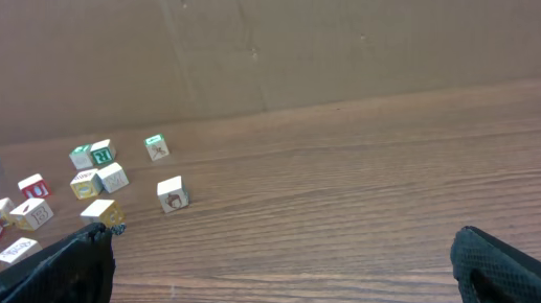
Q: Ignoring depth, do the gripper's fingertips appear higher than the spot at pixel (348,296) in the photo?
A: yes
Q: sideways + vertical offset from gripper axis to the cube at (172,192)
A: 14.8 centimetres to the left and 18.5 centimetres down
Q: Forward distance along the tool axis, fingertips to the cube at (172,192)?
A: around 26.9 centimetres
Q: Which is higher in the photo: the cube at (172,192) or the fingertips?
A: the cube at (172,192)
